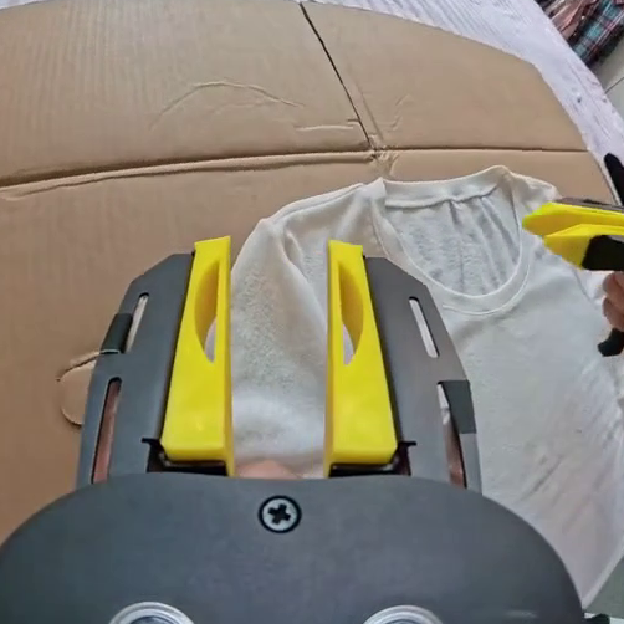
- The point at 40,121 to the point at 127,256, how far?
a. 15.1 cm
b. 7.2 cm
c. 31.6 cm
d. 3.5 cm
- a.
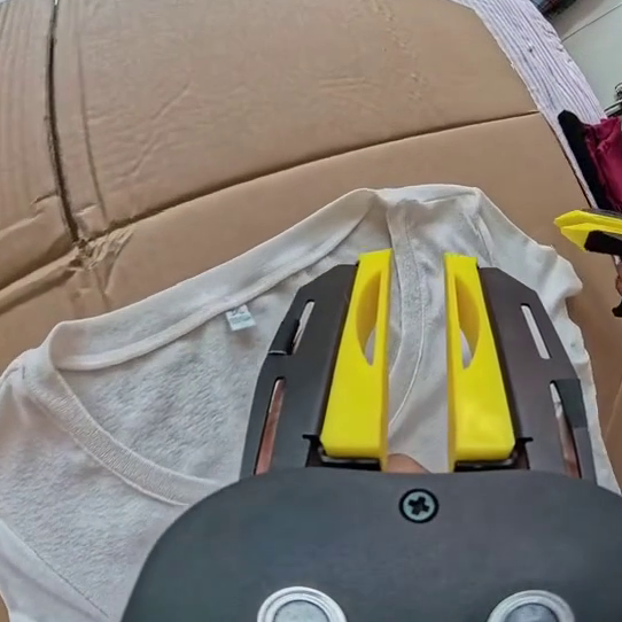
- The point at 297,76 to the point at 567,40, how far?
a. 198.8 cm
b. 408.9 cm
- a.
